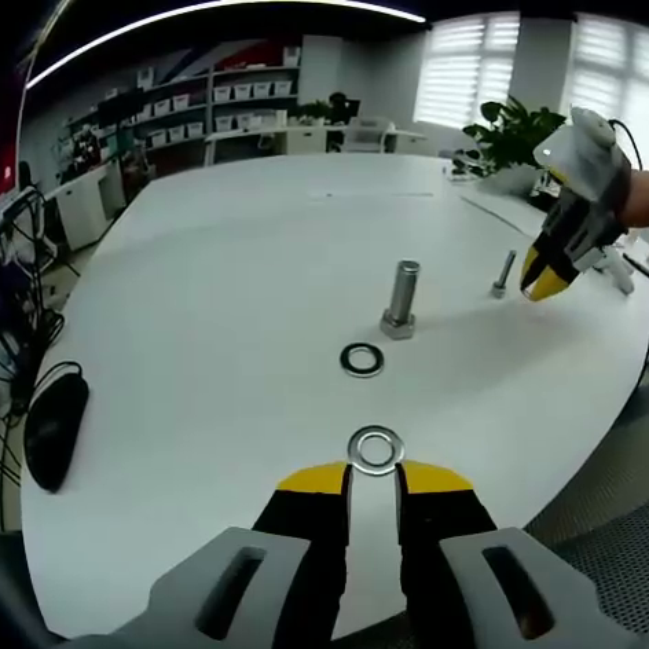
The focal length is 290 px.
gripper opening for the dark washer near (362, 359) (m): 0.036
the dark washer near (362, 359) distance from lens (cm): 23.9
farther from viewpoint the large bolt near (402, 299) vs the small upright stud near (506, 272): small upright stud
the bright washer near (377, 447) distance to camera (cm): 18.5
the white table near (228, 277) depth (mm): 307
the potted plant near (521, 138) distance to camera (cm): 69.8
